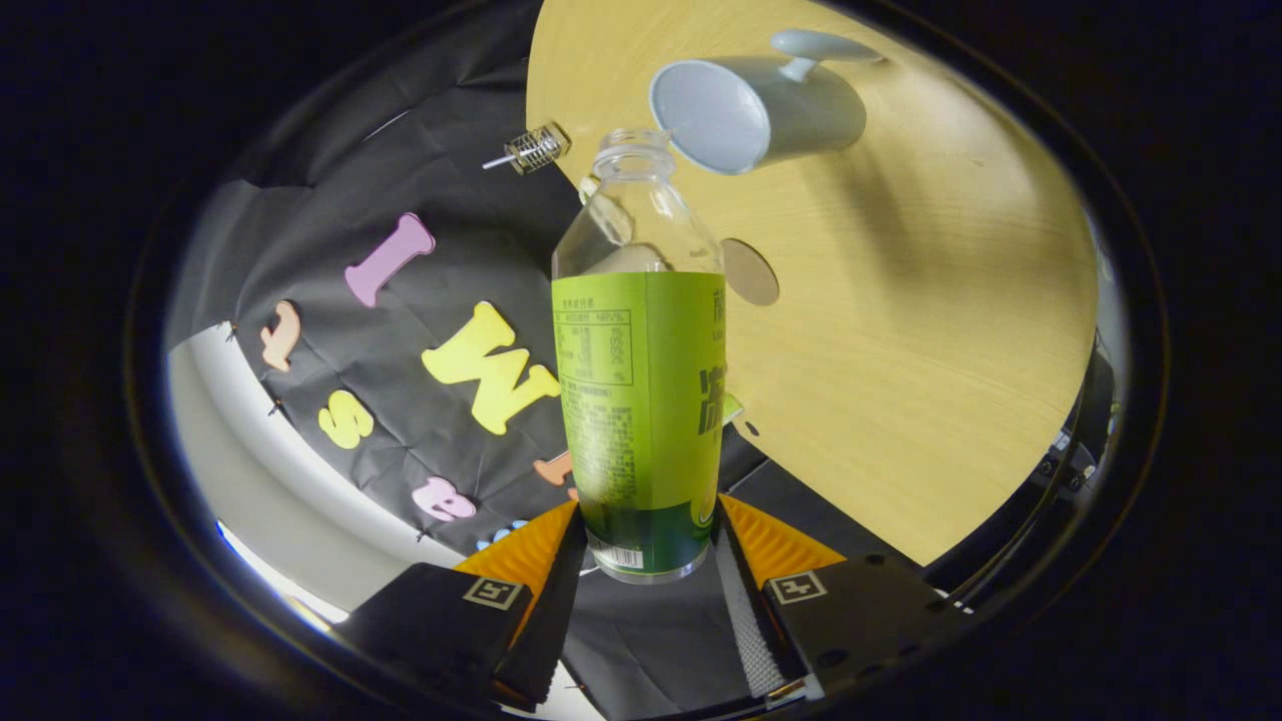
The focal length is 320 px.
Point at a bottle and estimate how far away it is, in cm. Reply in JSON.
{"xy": [641, 401], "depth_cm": 9.2}
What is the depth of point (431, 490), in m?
0.91
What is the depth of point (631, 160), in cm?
8.9
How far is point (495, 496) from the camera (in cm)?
98.0
